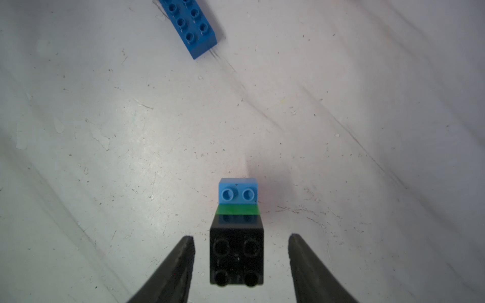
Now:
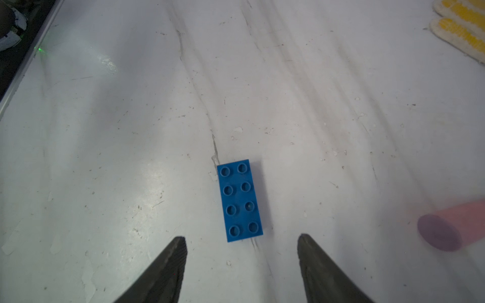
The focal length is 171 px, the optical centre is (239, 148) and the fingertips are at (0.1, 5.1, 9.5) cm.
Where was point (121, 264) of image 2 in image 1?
[118, 114]
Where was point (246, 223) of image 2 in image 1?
[197, 27]
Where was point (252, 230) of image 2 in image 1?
[203, 30]
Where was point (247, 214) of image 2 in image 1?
[195, 20]
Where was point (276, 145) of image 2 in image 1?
out of view
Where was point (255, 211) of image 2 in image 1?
[201, 16]
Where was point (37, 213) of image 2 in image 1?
[27, 112]
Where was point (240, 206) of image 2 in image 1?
[188, 18]
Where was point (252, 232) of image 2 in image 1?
[204, 33]
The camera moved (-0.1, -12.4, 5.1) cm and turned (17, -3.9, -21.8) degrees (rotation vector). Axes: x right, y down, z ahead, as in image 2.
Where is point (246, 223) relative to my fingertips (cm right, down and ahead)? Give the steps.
Match in image 1: (197, 27)
Lens distortion: small, but non-square pixels can throw off triangulation
Depth ≈ 15.0 cm
Right of the camera ≈ 0.6 cm
Down from the camera ≈ 6.2 cm
From the fingertips = (right, down, depth) − fingertips = (0.6, 6.2, 15.0) − (0.1, 5.1, 9.5) = (0.5, 1.1, 5.5) cm
Between the fingers? no
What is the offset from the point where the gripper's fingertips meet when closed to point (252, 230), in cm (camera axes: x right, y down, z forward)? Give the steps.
Match in image 1: (203, 30)
Lens distortion: small, but non-square pixels can throw off triangulation
Depth ≈ 14.8 cm
Right of the camera ≈ 1.2 cm
Down from the camera ≈ 6.7 cm
From the fingertips = (right, down, depth) − fingertips = (1.2, 6.7, 14.8) − (0.1, 5.1, 9.5) = (1.1, 1.6, 5.3) cm
Between the fingers? no
